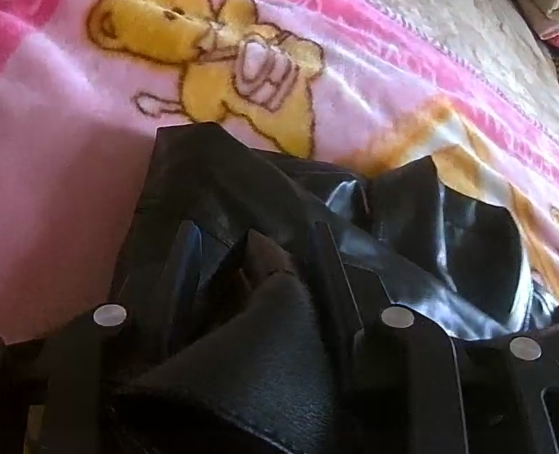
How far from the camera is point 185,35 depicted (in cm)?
29.3

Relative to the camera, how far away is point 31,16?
23.8cm

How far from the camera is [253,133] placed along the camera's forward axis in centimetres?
30.4

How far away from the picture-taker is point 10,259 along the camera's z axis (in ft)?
0.574

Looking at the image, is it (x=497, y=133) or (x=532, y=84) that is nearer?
(x=497, y=133)

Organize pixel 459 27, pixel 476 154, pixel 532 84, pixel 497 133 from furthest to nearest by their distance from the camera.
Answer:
1. pixel 532 84
2. pixel 459 27
3. pixel 497 133
4. pixel 476 154

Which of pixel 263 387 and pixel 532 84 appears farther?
pixel 532 84

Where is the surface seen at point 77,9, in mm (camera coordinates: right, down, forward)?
(-146, -151, 256)

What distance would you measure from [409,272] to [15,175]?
0.228 meters

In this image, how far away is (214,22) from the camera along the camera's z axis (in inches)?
13.44

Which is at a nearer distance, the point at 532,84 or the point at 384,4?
the point at 384,4

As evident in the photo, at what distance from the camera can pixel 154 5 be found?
0.943 ft

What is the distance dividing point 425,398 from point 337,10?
1.615 ft

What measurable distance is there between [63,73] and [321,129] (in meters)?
0.202

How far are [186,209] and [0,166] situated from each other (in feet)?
0.335

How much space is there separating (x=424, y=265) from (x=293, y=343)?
21.7cm

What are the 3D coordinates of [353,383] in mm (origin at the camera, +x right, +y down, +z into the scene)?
(14, 30, 77)

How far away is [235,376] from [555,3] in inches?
68.08

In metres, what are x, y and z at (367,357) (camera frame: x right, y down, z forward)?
(0.017, 0.026, 0.081)

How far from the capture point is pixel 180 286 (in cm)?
9.5

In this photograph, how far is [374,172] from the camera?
35.2 cm

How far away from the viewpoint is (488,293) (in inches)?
12.20

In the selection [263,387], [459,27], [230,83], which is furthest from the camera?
[459,27]
